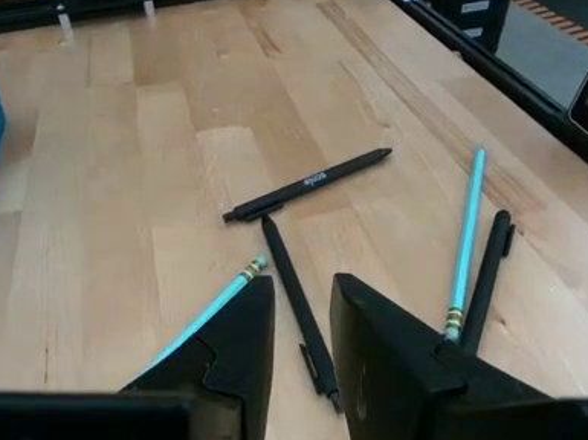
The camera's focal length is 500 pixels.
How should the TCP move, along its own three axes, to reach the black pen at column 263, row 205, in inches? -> Measured from the fingertips in the gripper frame, the black pen at column 263, row 205 lies 0.3 in left, 2.4 in down and 9.2 in forward.
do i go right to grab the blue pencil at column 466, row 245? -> yes
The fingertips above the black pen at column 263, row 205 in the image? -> No.
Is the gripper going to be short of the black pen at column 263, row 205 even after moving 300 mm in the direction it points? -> no
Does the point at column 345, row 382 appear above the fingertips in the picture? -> No.
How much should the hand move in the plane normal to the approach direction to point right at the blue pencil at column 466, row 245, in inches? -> Move the gripper 4.7 in right and 2.8 in down.
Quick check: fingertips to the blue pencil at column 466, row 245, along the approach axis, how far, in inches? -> Looks like 7.5 in.
